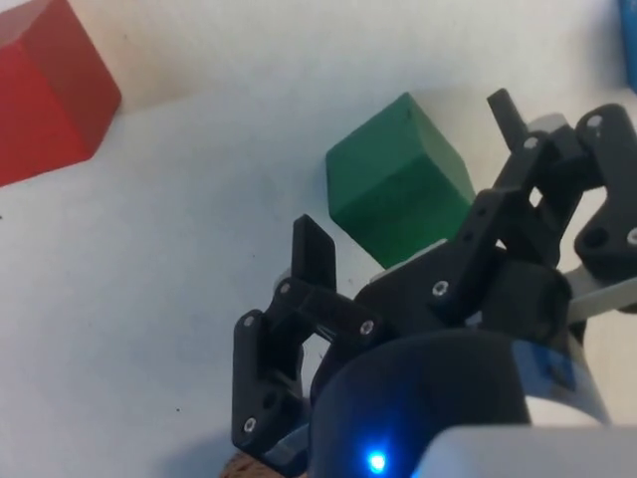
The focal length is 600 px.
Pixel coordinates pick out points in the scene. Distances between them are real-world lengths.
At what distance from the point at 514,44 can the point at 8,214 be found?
256mm

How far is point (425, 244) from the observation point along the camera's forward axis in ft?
0.848

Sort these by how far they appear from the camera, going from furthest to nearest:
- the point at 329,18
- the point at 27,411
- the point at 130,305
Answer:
the point at 27,411 → the point at 130,305 → the point at 329,18

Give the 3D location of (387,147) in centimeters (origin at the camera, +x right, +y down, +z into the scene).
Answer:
(2.8, -4.2, 24.9)

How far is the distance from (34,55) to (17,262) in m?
0.158

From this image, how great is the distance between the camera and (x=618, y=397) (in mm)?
434

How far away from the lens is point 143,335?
37.4 centimetres

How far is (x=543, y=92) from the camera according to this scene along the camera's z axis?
0.273 meters

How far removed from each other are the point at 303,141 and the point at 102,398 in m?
0.244

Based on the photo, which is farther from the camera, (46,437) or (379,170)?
(46,437)

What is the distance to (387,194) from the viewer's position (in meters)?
0.243

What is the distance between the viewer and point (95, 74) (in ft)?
0.815

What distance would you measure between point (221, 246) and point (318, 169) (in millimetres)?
72

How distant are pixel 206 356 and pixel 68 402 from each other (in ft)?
0.358

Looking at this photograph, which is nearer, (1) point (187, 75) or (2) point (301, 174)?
(1) point (187, 75)

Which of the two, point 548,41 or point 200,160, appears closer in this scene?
point 548,41

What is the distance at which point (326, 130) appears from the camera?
283 mm

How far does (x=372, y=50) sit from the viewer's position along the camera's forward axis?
0.258m

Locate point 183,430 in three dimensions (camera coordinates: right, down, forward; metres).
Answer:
(-0.100, 0.132, 0.444)

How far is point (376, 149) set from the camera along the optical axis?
0.255 m

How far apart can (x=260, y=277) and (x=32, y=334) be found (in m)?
0.147

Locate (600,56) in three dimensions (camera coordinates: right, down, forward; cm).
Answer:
(12.0, -8.3, 26.3)

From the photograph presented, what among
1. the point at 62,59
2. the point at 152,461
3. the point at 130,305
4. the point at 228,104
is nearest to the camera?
the point at 62,59
